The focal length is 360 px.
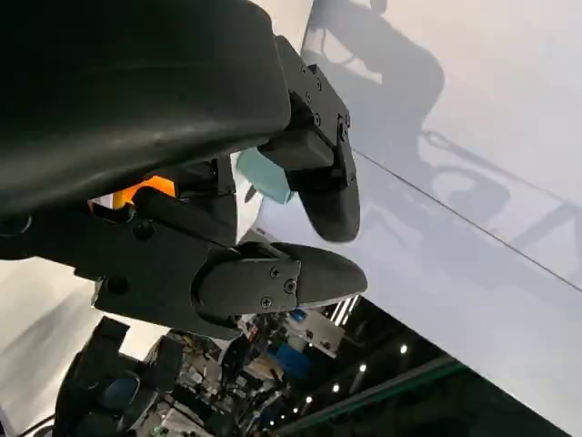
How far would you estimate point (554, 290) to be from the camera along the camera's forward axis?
59.0 cm

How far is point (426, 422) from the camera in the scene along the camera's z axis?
114.41 inches

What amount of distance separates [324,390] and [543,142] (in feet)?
13.10

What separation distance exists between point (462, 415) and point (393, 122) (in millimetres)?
2893

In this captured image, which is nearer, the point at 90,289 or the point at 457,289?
the point at 90,289

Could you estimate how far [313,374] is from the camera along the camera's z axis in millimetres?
3935

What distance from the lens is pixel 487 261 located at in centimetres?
62.4

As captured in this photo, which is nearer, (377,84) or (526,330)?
(377,84)

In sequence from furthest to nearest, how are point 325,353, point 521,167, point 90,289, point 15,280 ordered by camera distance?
point 325,353 → point 521,167 → point 90,289 → point 15,280

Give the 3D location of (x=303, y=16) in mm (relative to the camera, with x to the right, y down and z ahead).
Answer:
(10, -279, 487)

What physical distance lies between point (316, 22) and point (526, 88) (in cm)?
29.7

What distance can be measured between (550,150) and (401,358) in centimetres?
326.2

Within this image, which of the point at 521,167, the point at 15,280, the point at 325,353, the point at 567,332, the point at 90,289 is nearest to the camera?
the point at 15,280

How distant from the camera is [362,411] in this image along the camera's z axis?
3.55m

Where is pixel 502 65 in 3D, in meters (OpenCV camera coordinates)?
(0.249, -0.187, 0.426)

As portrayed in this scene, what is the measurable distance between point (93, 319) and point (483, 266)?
612mm

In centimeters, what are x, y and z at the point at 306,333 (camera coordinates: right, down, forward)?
(10.6, 119.9, 376.8)

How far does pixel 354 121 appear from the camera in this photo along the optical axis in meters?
0.59

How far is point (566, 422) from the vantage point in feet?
2.54

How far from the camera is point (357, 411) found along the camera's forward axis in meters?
3.58

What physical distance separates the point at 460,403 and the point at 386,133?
2840 mm

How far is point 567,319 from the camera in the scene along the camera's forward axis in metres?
0.61

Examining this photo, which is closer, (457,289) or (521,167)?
(521,167)
